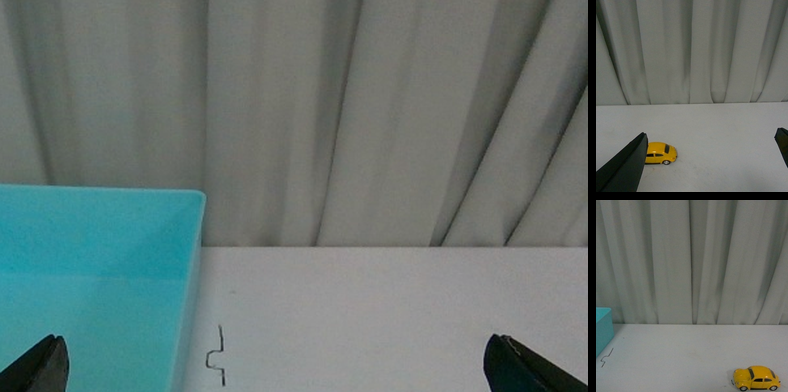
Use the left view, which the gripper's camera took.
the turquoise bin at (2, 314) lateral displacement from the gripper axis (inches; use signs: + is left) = 8.5
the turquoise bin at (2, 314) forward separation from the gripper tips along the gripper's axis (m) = 0.306
